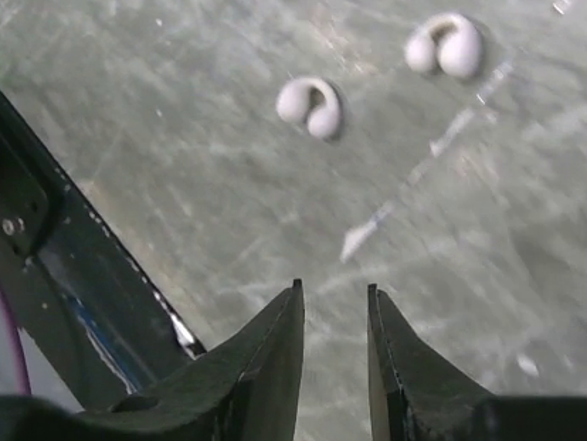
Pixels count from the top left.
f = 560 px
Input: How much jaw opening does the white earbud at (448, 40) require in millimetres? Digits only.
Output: 27
